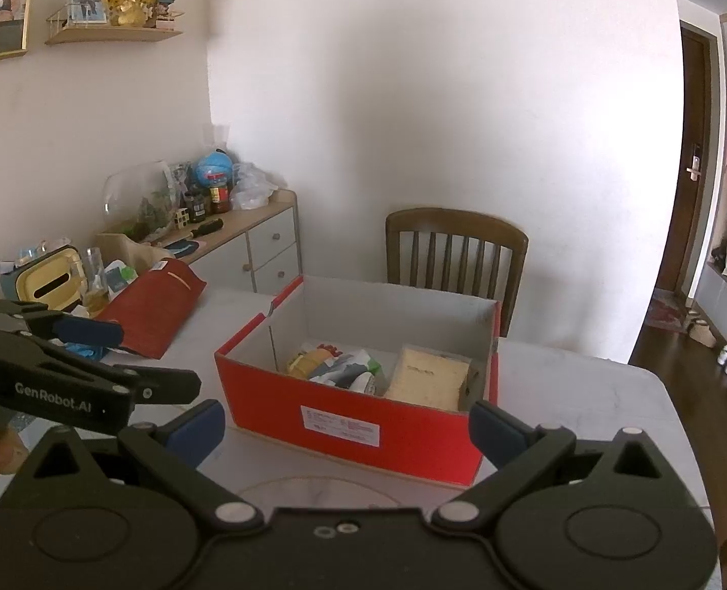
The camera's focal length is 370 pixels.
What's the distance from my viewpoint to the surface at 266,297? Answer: The camera is separated from the surface at 266,297 by 705 mm.
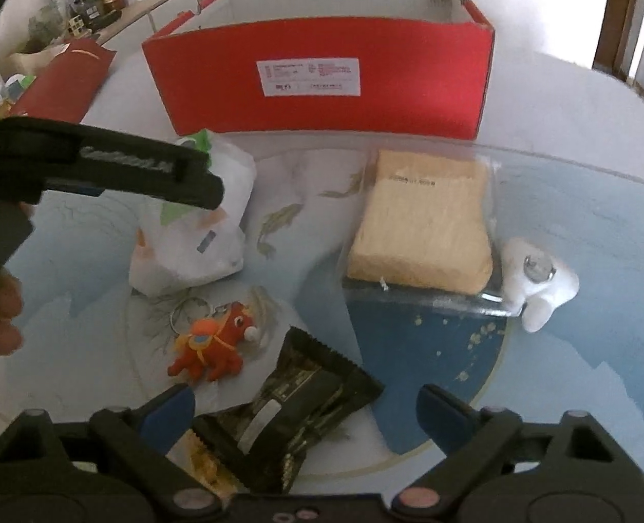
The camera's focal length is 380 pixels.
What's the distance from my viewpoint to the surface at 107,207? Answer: The camera is separated from the surface at 107,207 by 296 mm.
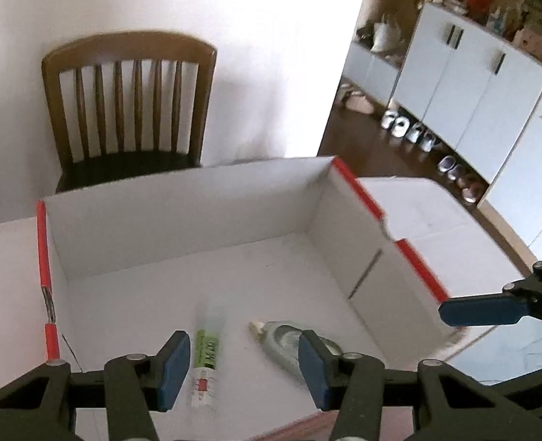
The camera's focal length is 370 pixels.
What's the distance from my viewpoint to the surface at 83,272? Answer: The camera is separated from the surface at 83,272 by 310 mm.
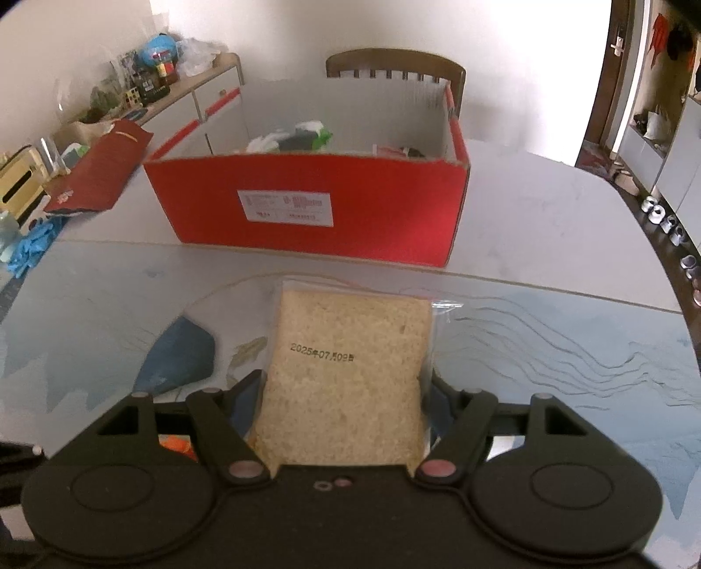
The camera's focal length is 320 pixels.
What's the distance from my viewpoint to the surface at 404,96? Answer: The camera is separated from the surface at 404,96 by 334 mm.
